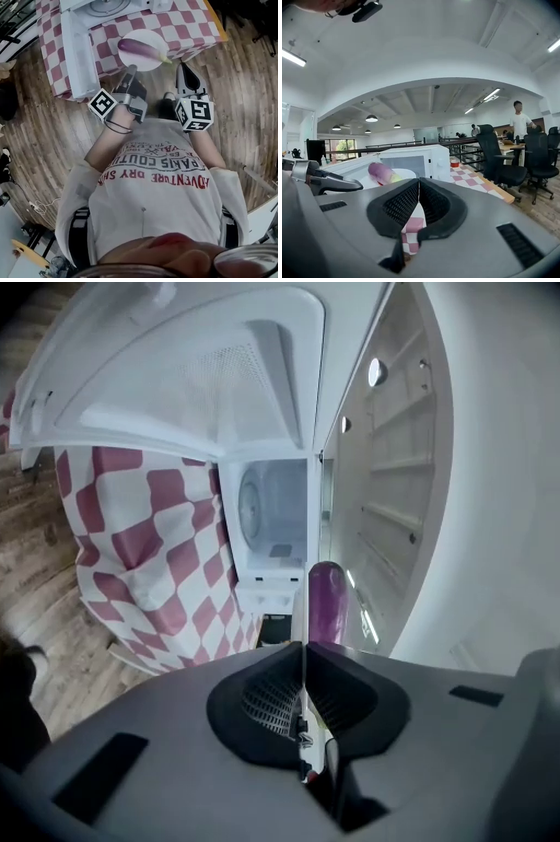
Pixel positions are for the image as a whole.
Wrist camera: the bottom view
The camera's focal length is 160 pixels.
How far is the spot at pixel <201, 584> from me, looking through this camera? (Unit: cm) Around 34.9 centimetres.
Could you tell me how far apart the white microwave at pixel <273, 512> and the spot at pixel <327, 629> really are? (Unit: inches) Around 22.0 inches.
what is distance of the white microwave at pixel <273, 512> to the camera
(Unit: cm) Around 63.0 centimetres.
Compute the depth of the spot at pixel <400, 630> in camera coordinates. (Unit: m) Around 1.640 metres.
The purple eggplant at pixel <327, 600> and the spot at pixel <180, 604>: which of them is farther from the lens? The spot at pixel <180, 604>.
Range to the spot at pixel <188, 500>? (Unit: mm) Around 298 millimetres.
